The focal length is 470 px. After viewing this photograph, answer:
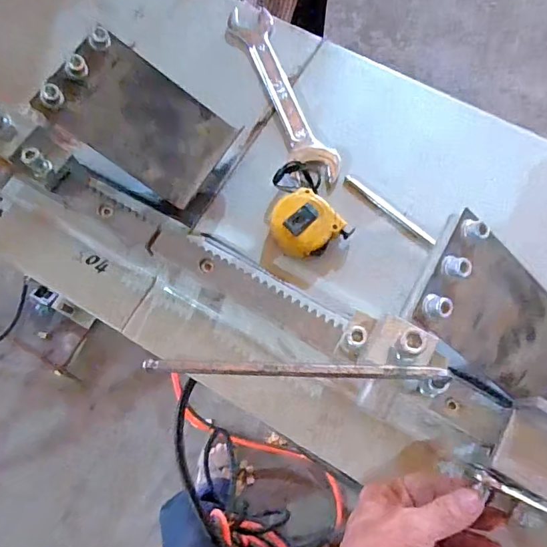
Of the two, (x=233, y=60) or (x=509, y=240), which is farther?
(x=233, y=60)

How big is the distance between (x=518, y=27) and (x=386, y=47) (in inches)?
17.66

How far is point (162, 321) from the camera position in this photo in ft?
1.46

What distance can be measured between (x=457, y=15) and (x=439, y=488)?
1.73m

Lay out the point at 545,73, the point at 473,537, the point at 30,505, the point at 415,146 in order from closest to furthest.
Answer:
1. the point at 473,537
2. the point at 415,146
3. the point at 30,505
4. the point at 545,73

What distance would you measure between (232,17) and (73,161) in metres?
0.27

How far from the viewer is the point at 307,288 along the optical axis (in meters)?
0.45

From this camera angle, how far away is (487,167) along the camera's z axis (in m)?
0.49

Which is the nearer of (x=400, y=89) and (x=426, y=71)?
(x=400, y=89)

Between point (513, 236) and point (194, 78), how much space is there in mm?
366

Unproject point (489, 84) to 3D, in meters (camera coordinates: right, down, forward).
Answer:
(0.716, -0.625, 1.562)

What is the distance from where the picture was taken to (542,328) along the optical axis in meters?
0.41

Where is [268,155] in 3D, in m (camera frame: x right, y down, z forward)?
(-0.006, -0.125, 0.505)

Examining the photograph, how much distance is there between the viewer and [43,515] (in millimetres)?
1189

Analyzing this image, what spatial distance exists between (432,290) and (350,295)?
10.4cm

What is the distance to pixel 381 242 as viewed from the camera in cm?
47.2

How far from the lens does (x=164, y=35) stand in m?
0.54

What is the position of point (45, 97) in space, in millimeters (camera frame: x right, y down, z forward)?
(-195, -151, 405)

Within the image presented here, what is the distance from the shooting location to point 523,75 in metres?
1.56

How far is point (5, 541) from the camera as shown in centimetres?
116.1

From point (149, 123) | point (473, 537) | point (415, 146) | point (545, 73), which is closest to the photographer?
point (473, 537)

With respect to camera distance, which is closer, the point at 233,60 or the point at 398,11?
the point at 233,60

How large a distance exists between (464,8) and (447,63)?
23.4 cm
